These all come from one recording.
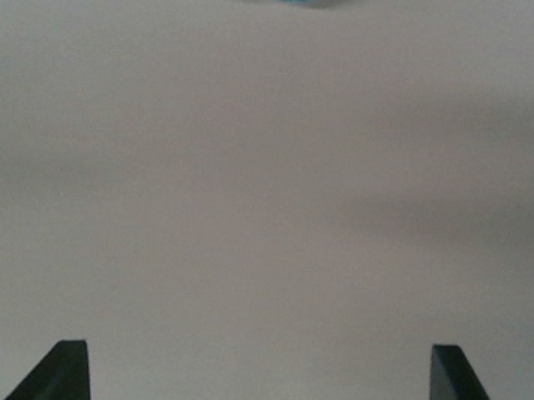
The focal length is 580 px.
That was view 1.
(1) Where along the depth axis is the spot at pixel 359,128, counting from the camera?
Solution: 47.6 centimeters
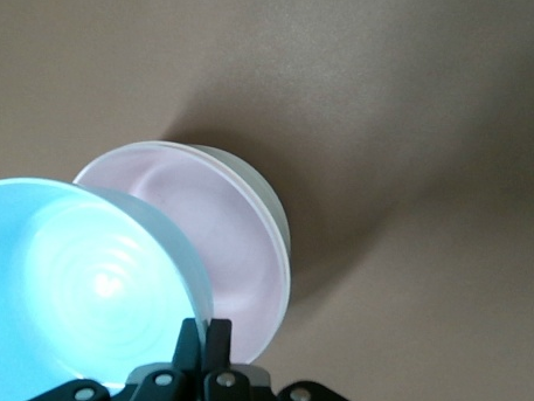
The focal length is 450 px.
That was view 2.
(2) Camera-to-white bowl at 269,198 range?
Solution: 22.6 centimeters
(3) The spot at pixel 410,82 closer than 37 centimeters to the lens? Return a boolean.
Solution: true
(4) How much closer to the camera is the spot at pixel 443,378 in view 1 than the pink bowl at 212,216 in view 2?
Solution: 10.6 centimeters
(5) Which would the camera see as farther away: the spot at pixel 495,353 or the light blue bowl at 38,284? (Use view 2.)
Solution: the spot at pixel 495,353
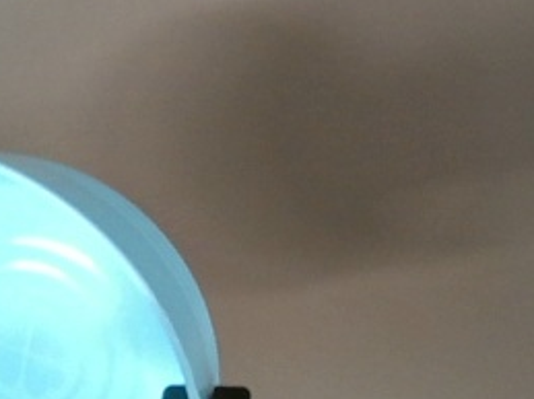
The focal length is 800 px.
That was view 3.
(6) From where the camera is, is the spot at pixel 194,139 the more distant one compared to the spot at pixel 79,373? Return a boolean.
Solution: true
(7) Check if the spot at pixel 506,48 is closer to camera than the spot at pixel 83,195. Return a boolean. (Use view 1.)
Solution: true
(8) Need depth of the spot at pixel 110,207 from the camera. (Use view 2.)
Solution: 13.9 centimeters
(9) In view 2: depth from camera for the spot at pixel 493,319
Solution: 22.5 centimeters
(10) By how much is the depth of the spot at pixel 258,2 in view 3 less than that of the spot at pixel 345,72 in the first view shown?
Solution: 17.3 centimeters
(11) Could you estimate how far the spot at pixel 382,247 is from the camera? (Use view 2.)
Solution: 23.1 centimeters
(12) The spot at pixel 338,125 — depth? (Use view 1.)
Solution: 47.6 centimeters
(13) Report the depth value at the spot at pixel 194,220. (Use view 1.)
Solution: 51.9 centimeters
